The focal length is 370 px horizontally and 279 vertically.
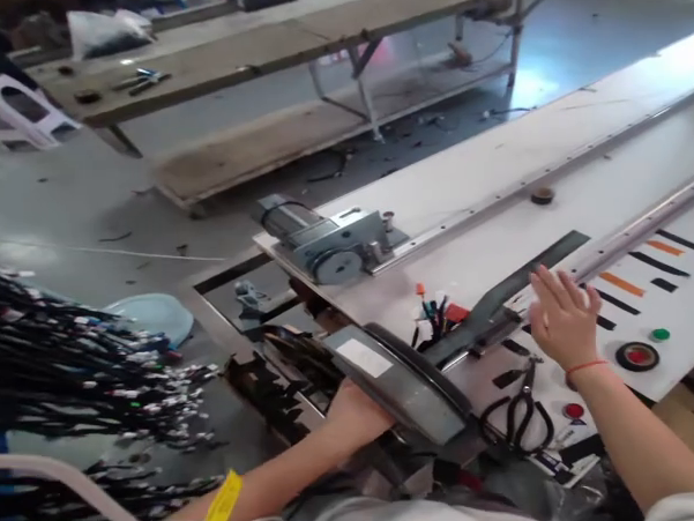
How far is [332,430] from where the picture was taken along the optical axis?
1.270ft

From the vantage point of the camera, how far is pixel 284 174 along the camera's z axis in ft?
9.052

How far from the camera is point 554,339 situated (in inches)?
15.15

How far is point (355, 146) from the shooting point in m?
2.607

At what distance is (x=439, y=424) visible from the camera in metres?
0.347

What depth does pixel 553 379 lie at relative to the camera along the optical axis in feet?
1.526

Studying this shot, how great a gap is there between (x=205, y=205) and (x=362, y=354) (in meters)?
2.638

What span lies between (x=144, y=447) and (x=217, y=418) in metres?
0.319

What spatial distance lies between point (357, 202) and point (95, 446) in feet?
5.470

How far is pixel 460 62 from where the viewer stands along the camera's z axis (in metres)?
2.609

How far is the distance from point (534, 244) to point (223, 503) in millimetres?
698

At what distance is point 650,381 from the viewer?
0.416 metres

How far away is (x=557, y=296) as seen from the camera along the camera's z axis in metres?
0.398

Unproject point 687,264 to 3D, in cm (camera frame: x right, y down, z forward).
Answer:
(62.8, -0.2, 56.0)

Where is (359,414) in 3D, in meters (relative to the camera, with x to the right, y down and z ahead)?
(0.012, 0.242, 0.412)

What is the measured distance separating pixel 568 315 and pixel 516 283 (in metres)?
0.083

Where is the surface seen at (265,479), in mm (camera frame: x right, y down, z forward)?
(-75, 262, 320)
